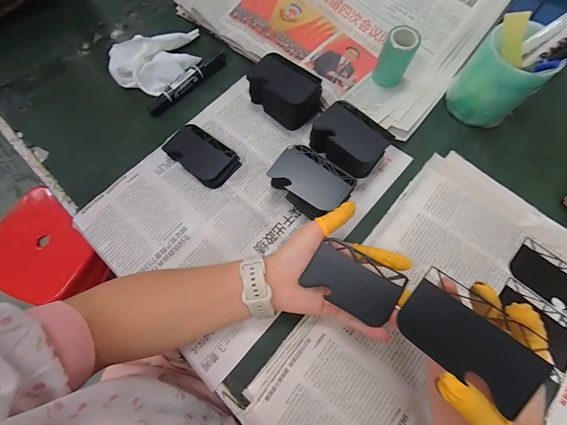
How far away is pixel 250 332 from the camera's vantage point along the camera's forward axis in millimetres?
302

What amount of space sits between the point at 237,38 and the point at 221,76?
0.198 feet

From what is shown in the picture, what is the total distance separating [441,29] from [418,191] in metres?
0.24

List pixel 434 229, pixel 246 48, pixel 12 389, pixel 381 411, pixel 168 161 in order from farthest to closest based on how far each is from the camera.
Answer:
pixel 246 48
pixel 168 161
pixel 434 229
pixel 381 411
pixel 12 389

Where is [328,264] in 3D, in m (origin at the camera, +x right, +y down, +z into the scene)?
(0.042, 0.050, 0.262)

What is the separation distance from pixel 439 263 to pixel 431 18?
338 millimetres

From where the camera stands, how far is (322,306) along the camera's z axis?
0.27 m

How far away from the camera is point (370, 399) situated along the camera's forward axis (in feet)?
0.90

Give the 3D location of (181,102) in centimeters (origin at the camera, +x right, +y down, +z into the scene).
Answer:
(-14.7, -15.9, 39.7)

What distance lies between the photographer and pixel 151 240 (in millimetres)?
334

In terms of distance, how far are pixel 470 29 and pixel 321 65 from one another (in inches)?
8.12

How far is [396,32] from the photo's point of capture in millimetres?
345

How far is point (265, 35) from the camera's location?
1.331 feet

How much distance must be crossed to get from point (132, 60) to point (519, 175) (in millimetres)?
561

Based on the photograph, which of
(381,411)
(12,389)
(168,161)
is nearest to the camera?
(12,389)

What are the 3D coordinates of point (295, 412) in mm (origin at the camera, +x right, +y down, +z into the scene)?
(12, 195, 268)

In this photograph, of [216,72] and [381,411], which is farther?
[216,72]

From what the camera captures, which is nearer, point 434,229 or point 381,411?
point 381,411

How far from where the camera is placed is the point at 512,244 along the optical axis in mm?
323

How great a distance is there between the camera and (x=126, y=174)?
358mm

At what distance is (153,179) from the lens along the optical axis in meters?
0.36

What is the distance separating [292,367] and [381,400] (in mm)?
93

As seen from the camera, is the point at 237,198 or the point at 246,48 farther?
the point at 246,48
